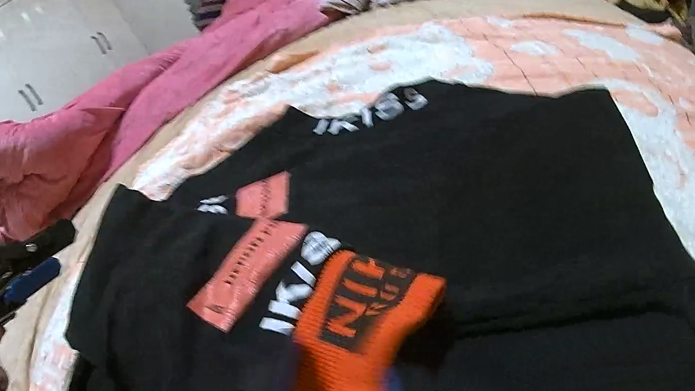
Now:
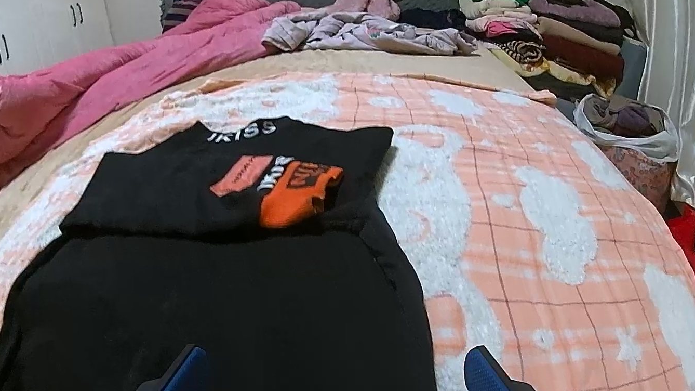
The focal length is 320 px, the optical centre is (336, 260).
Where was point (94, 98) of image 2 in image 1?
[138, 115]
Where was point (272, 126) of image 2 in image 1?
[419, 96]
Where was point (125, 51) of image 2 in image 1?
[162, 58]
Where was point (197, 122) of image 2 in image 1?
[288, 109]
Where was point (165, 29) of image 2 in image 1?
[201, 29]
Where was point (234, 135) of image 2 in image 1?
[360, 119]
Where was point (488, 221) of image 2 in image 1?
out of view
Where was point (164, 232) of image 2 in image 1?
hidden
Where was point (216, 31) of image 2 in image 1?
[262, 10]
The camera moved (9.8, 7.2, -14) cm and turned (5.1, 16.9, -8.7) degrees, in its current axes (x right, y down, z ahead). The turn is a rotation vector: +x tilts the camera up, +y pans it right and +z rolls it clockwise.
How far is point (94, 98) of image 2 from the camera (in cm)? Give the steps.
Same point in image 1: (138, 115)
Lens distortion: too large to triangulate
Depth by eye ≈ 68.5 cm
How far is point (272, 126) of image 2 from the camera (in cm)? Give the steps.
Same point in image 1: (419, 96)
Lens distortion: too large to triangulate
Depth by eye ≈ 39.0 cm
